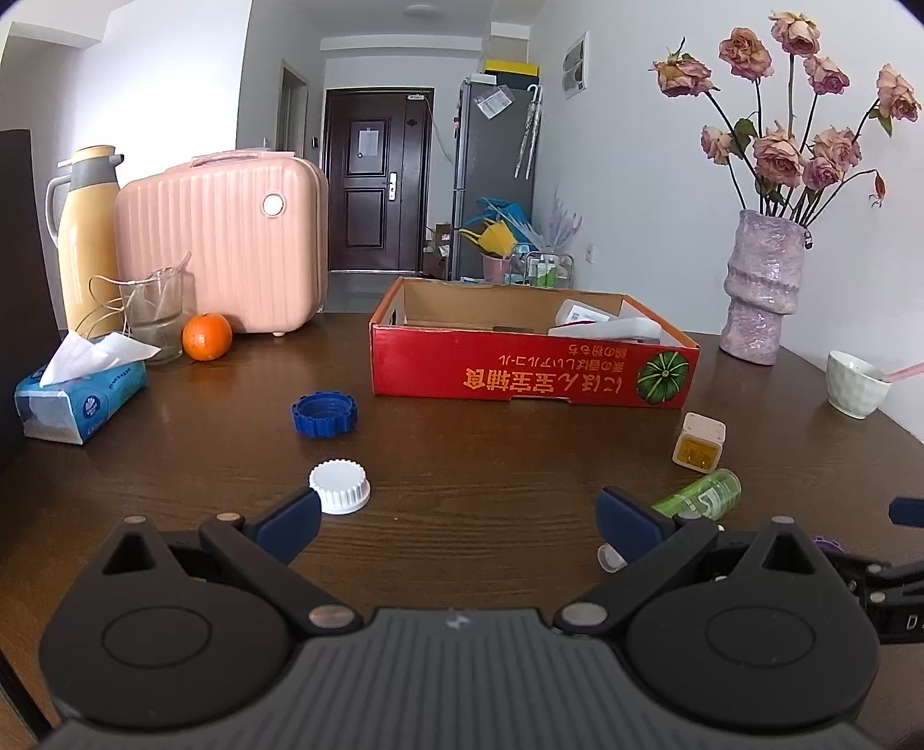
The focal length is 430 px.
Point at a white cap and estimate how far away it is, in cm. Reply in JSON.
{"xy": [341, 483], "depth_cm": 25.8}
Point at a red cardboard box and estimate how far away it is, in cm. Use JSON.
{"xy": [440, 340], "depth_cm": 37.3}
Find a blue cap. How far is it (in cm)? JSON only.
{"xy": [325, 412], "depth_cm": 34.5}
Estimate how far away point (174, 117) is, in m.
1.908
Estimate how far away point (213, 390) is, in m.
0.386
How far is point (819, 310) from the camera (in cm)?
60.3
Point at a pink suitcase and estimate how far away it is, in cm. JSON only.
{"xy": [248, 214], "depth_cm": 44.5}
